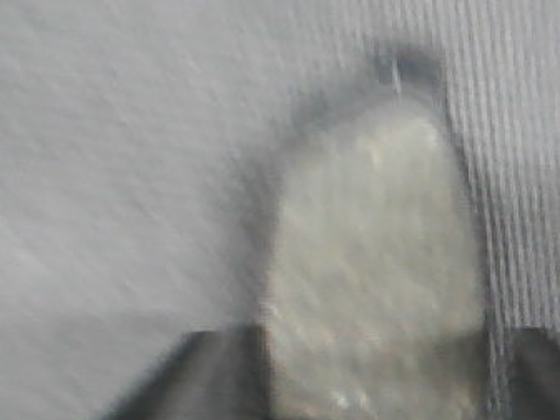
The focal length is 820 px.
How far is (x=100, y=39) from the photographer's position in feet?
0.44

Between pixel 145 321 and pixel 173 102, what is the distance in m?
0.04

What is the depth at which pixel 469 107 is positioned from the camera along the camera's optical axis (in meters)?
0.13

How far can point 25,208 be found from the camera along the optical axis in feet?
0.47

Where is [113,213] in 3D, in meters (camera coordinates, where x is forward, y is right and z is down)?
(0.142, -0.028, 0.000)

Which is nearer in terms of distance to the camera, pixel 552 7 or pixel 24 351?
pixel 552 7

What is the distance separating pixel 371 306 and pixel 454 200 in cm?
2.0

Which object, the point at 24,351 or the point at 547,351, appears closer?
the point at 547,351

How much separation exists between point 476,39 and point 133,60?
0.181ft

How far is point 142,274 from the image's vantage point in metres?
0.14

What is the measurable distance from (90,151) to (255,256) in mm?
32

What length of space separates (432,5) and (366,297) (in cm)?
4.8

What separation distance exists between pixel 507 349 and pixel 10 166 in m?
0.09

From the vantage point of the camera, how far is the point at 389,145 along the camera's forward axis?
0.392ft

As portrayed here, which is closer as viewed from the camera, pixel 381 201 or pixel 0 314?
pixel 381 201

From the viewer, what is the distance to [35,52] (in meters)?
0.14

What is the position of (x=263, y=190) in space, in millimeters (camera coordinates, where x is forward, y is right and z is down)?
(138, -3, -3)

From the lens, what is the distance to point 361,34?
130 mm

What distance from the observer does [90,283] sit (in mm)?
146

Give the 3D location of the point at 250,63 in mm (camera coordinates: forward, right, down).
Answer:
(133, -5, -24)

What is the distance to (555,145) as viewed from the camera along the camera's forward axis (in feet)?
0.43
